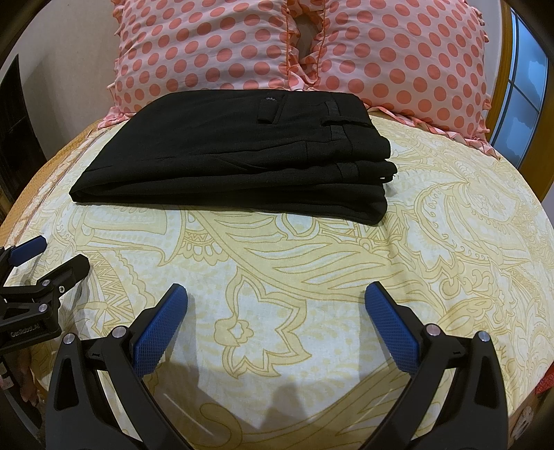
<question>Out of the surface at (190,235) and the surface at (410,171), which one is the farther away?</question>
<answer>The surface at (410,171).</answer>
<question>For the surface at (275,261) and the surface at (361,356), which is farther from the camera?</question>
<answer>The surface at (275,261).</answer>
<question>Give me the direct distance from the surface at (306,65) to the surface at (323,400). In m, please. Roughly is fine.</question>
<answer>About 0.49 m.</answer>
